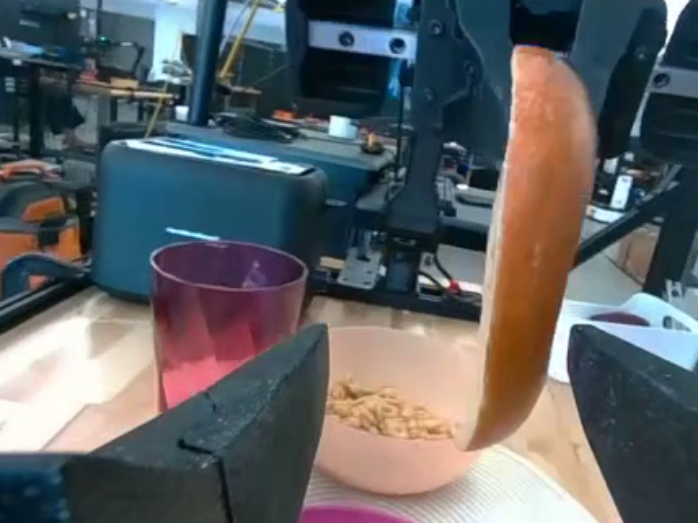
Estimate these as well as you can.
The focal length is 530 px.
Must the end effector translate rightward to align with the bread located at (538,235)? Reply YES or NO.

YES

